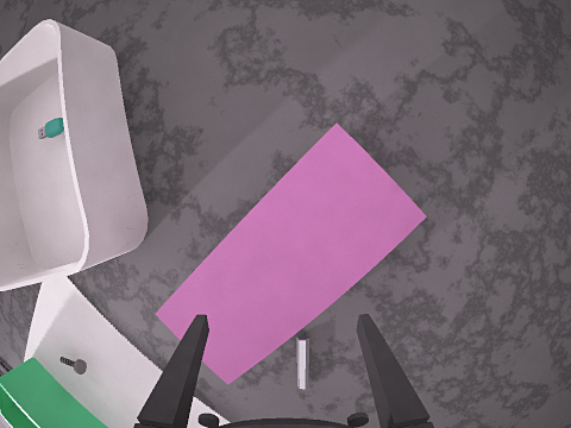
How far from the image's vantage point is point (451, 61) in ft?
0.513

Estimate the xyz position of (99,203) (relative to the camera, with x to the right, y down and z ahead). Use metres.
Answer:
(-0.103, -0.006, 0.155)

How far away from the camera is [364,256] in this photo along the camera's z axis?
0.436 ft

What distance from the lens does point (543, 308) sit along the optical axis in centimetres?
16.3

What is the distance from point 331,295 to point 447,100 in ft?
0.422

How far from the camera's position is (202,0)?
6.93 inches

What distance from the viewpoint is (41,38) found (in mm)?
149

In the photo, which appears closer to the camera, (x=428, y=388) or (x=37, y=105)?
(x=428, y=388)

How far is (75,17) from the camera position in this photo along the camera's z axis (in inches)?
7.65

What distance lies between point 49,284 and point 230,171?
0.683 ft

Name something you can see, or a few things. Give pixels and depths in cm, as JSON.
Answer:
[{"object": "bolt", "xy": [77, 365], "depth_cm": 22.3}, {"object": "bin", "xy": [37, 172], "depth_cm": 21.3}, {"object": "plug", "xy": [51, 128], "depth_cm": 19.3}, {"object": "block", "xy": [293, 255], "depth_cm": 13.8}]

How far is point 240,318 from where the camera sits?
0.147 meters

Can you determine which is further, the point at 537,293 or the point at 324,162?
the point at 537,293

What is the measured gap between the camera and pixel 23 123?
0.693 feet

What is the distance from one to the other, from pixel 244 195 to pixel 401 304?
0.383 feet

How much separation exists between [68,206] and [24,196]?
6.7 cm

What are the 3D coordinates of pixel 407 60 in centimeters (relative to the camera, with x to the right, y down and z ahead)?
(7.1, -9.0, 16.1)
